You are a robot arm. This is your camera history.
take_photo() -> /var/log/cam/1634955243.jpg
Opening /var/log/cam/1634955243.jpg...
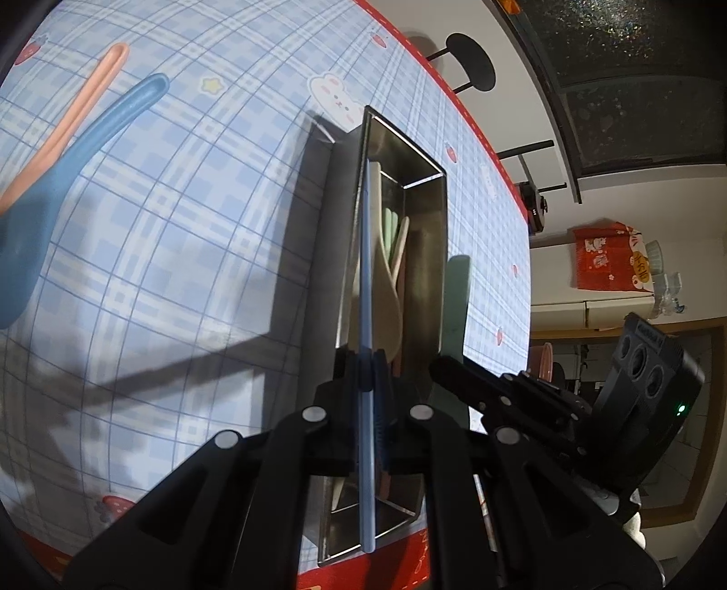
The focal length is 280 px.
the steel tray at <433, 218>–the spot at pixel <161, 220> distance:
18.8 cm
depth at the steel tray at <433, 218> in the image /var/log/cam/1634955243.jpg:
21.3 cm
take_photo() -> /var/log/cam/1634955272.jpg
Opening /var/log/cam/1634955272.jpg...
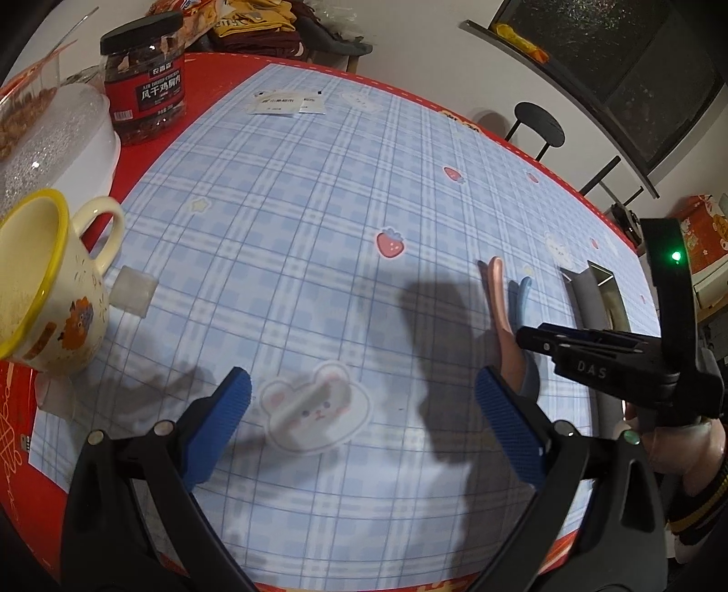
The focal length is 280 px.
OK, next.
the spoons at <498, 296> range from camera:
23.4 cm
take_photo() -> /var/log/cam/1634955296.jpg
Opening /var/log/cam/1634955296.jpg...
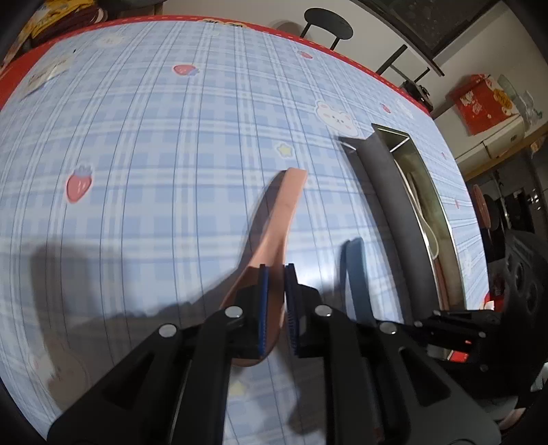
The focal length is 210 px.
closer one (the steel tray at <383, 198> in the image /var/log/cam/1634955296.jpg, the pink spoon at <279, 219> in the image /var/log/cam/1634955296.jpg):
The pink spoon
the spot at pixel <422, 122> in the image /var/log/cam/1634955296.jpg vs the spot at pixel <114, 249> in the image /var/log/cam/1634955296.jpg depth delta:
32.7 cm
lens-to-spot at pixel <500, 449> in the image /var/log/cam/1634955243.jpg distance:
6.1 cm
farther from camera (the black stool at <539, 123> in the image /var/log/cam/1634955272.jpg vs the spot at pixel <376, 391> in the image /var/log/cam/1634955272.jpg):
The black stool at <539, 123> in the image /var/log/cam/1634955272.jpg
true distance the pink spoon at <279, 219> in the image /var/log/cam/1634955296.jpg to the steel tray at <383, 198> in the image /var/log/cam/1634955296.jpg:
13.1 cm
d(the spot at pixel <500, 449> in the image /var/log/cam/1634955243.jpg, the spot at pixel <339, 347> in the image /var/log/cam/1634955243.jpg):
8.3 cm
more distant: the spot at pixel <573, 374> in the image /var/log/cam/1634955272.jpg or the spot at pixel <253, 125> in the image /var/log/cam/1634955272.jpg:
The spot at pixel <253, 125> in the image /var/log/cam/1634955272.jpg
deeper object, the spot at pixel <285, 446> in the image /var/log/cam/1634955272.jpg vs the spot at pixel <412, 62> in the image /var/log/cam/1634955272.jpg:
The spot at pixel <412, 62> in the image /var/log/cam/1634955272.jpg
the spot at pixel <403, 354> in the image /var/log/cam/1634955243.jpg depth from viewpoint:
20.4 cm
